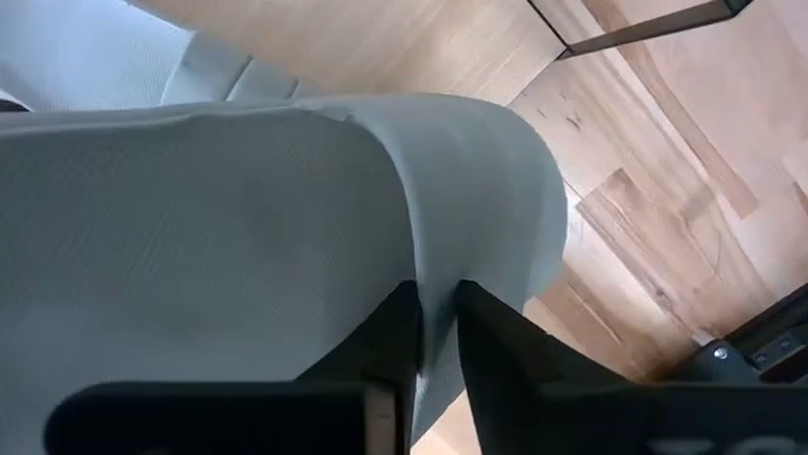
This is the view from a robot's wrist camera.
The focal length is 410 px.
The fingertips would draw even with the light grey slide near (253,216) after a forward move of 2.8 centimetres.
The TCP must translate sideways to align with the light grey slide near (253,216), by 6.0 centimetres to the left.
